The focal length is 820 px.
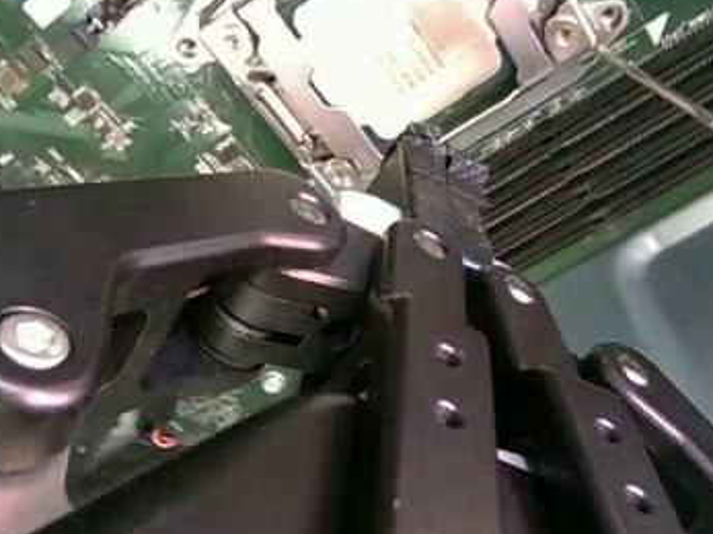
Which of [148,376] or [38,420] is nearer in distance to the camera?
[38,420]

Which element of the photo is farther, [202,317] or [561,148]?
[561,148]

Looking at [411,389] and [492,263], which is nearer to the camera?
[411,389]

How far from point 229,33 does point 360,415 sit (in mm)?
142

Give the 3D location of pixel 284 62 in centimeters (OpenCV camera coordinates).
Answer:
(-1.8, -5.2, 20.6)

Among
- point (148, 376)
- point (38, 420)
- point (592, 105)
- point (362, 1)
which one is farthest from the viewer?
point (592, 105)

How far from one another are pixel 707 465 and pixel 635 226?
14.7 cm

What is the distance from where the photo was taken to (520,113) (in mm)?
219

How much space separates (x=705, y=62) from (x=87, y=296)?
18.8 centimetres

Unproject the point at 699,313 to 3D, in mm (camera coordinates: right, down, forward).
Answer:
(89, 12, 212)

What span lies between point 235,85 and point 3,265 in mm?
149

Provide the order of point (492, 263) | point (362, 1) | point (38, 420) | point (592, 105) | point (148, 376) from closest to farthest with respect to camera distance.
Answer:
point (38, 420) < point (148, 376) < point (492, 263) < point (362, 1) < point (592, 105)

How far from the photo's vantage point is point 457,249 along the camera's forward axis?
12.2 cm

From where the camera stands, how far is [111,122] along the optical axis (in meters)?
0.222

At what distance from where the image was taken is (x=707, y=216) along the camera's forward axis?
234mm

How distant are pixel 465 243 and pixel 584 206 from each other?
116 mm

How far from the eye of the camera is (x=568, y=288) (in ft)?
0.799

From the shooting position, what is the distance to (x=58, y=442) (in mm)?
72

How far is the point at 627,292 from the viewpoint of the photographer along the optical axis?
0.755 ft

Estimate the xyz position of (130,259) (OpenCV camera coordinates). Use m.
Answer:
(-0.024, -0.001, 0.086)

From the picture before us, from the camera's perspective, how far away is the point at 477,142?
0.733 ft

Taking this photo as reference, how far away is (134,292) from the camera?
0.088 m
